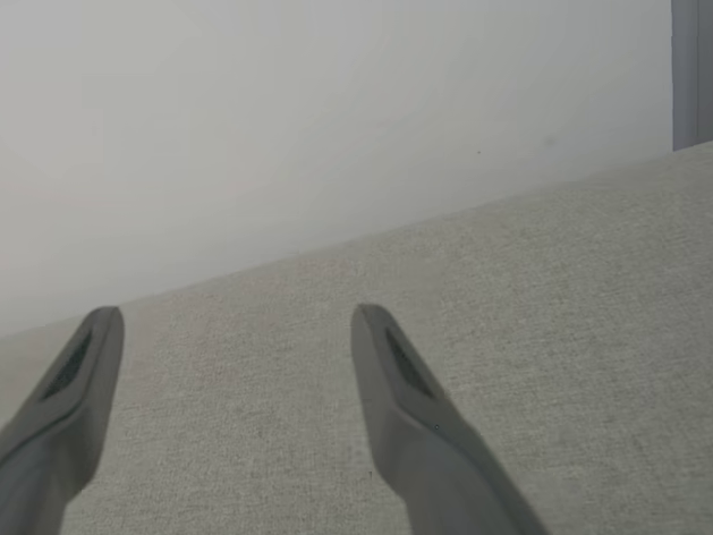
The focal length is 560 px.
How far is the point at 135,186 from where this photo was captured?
1.756 ft

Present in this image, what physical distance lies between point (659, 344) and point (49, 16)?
492 mm

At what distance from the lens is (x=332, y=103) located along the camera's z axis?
0.509m

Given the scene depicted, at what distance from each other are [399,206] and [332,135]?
0.102m

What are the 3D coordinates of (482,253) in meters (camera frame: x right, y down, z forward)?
(0.071, -0.009, 0.355)

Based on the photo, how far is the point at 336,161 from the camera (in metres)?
0.543

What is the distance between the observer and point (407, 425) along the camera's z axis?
85 millimetres

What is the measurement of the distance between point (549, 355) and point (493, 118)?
30.4 cm

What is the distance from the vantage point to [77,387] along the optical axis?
3.10 inches

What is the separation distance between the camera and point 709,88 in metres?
0.594

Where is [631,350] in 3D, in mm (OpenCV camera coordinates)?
(117, 35, 277)

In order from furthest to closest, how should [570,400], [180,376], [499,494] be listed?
1. [180,376]
2. [570,400]
3. [499,494]

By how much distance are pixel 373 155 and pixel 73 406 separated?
1.599 feet

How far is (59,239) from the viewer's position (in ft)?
1.846

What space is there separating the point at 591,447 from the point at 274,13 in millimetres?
386

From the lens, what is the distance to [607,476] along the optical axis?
0.237 m

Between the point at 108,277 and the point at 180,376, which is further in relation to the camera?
the point at 108,277

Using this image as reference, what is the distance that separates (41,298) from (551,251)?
0.548 meters

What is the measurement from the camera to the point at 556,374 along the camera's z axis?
27.7 cm

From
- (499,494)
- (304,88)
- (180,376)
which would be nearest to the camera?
(499,494)

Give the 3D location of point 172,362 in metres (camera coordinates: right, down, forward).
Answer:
(-0.120, 0.063, 0.356)

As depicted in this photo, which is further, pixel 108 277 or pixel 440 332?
pixel 108 277
